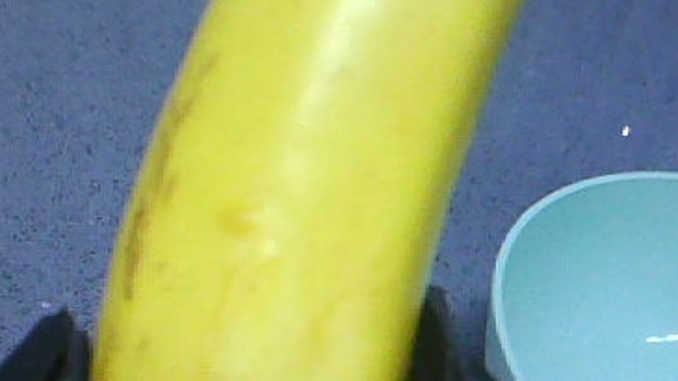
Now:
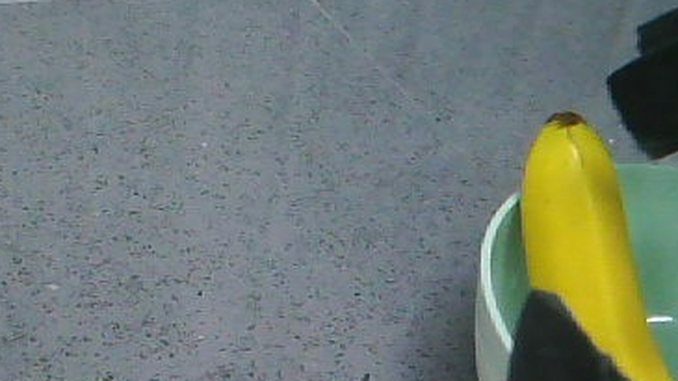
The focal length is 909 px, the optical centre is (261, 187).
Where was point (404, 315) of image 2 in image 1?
hidden
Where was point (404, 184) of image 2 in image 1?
hidden
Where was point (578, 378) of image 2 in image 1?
on the gripper
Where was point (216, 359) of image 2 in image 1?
out of view
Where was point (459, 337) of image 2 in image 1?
[468, 352]
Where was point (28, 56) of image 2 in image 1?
[18, 47]
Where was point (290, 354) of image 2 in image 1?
hidden
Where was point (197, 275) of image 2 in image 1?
hidden
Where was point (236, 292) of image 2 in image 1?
hidden
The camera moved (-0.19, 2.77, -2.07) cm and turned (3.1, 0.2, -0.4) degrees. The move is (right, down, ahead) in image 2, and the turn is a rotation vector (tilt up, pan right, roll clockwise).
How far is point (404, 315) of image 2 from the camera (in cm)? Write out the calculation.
In image 1: hidden, so can't triangulate
Depth ~ 44.9 cm
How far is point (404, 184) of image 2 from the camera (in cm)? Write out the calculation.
In image 1: hidden, so can't triangulate
Depth ~ 54.0 cm
